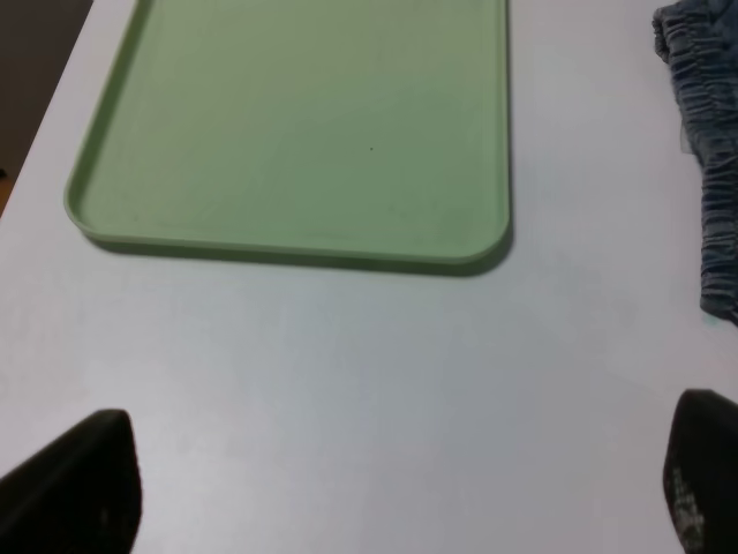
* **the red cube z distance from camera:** not in view
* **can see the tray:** true
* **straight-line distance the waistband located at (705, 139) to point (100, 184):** 37.2cm
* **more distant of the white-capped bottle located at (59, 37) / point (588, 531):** not in frame
